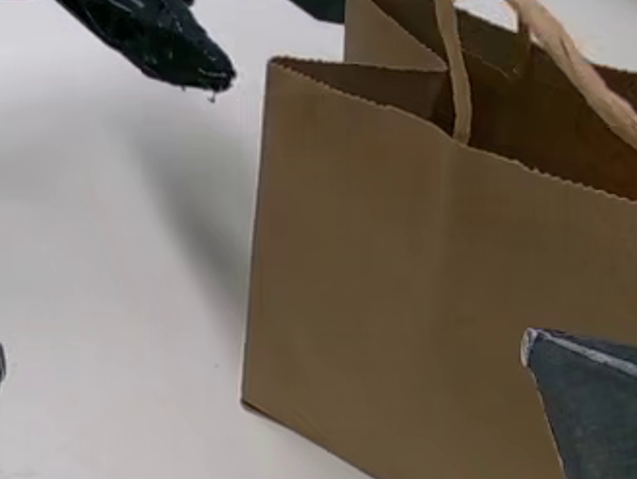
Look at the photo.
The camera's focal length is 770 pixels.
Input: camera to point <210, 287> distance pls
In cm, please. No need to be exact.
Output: 36
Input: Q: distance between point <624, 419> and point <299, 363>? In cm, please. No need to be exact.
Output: 20
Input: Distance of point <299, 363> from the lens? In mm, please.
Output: 280
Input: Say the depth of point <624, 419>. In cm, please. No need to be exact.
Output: 9
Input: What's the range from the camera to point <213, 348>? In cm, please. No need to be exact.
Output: 34
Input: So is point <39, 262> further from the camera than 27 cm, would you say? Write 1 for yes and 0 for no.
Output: 1
